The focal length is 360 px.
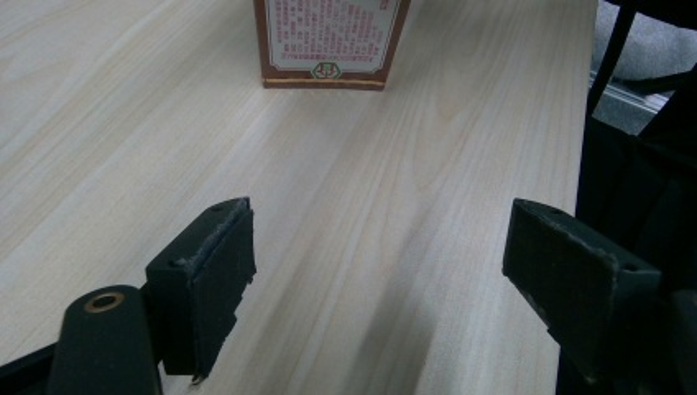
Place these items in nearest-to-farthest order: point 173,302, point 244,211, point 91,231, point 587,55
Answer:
point 173,302
point 244,211
point 91,231
point 587,55

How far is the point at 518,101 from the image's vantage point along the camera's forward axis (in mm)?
185

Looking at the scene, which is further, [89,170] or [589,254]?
[89,170]

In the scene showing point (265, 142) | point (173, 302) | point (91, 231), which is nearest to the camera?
point (173, 302)

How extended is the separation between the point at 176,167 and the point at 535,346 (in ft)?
0.50

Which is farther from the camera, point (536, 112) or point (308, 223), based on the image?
point (536, 112)

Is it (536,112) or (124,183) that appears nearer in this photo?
(124,183)

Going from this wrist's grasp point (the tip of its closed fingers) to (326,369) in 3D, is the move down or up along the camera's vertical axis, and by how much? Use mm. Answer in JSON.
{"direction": "down", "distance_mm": 48}

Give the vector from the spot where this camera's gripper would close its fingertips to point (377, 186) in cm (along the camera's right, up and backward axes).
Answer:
(0.2, 1.2, -3.7)

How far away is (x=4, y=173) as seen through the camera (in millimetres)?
133

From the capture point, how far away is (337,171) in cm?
15.1

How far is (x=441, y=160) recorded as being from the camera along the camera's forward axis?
0.16 meters

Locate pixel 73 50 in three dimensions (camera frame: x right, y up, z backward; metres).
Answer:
(-0.129, 0.069, -0.165)

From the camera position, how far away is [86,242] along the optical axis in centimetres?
12.5

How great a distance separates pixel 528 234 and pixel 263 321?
86mm

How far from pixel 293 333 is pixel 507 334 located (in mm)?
76

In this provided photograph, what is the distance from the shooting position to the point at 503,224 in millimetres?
149

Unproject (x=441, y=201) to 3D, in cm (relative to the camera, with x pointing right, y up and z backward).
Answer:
(3.9, -0.2, -15.1)

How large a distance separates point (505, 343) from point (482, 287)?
0.067ft

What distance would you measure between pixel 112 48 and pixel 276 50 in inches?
3.25

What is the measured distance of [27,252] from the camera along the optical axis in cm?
12.1

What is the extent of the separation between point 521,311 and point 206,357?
11.3 cm

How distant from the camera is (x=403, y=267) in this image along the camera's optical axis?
13.5 cm

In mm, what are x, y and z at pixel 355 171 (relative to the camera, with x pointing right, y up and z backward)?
(3, 11, -152)

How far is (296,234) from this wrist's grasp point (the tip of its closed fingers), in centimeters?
3.7

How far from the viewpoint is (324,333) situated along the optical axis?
121 mm

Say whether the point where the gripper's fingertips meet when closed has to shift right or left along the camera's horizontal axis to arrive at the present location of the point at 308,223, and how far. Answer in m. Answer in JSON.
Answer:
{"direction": "left", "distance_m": 0.025}
